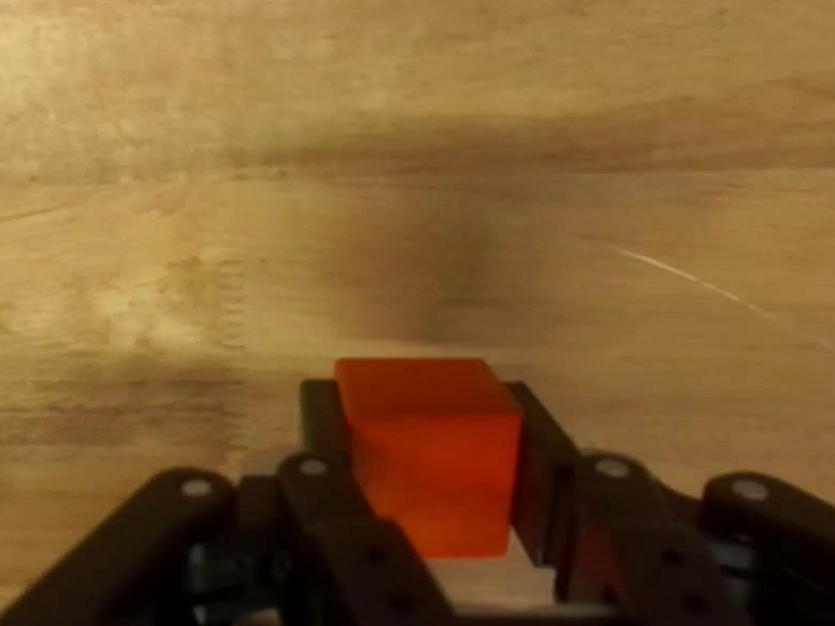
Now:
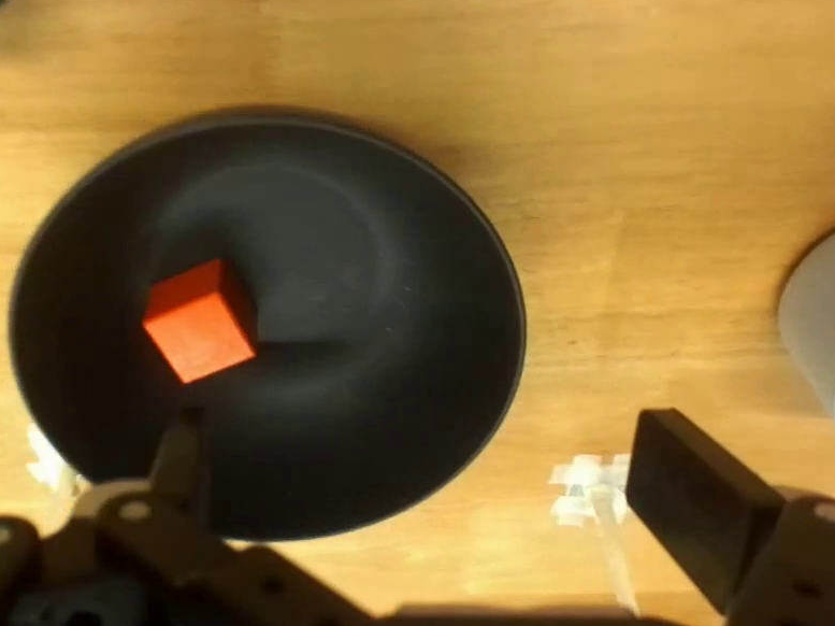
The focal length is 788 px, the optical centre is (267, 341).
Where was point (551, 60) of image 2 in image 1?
hidden
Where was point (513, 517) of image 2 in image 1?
out of view
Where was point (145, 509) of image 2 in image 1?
on the gripper
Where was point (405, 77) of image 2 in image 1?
hidden
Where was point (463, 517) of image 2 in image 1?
out of view
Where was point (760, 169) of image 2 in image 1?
out of view
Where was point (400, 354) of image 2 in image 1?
out of view
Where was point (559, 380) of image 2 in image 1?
out of view
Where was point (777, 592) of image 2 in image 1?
on the gripper
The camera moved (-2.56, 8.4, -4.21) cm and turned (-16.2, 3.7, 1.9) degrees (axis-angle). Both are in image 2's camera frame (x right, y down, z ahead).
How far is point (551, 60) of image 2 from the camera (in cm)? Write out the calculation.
In image 1: hidden, so can't triangulate
Depth ≈ 26.9 cm
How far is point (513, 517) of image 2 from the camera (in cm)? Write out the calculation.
In image 1: out of view, so can't triangulate
Depth ≈ 39.8 cm
